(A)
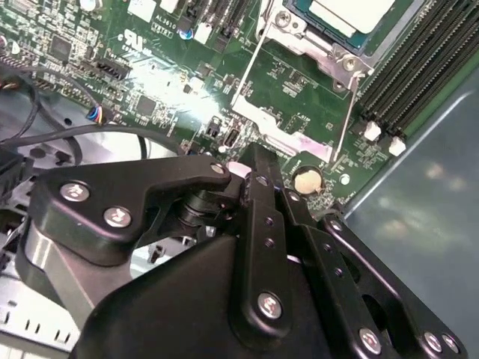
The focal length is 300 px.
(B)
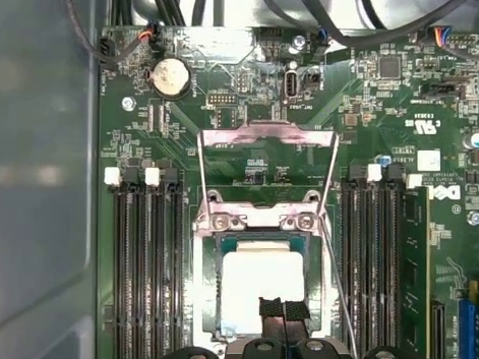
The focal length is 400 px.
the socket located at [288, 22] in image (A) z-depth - 16.1 cm
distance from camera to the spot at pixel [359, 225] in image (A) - 20.9 cm
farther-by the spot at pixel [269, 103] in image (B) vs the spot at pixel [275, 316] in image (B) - 8.3 cm
